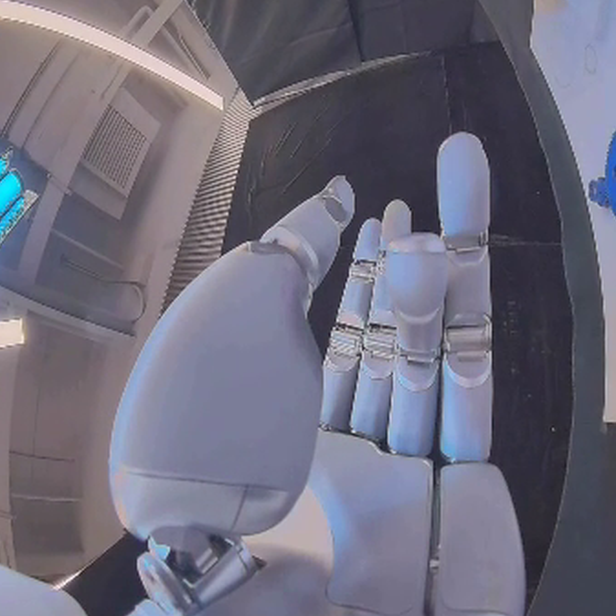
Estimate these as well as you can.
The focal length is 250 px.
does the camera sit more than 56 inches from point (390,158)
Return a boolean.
false

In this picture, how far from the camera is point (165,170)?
64.8 inches

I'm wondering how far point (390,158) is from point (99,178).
70.2 inches

